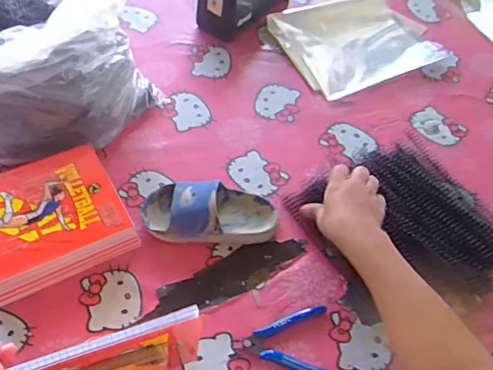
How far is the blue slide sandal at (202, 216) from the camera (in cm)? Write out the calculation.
Edges: (142, 210), (277, 214)
Real size ≈ 17.6 cm
Size in pixels = √((277 − 142)² + (214 − 210)²) = 135 px
Focal length ≈ 480 px
Distance = focal length × real size ÷ size in pixels = 480 × 17.6 ÷ 135 = 62.6 cm
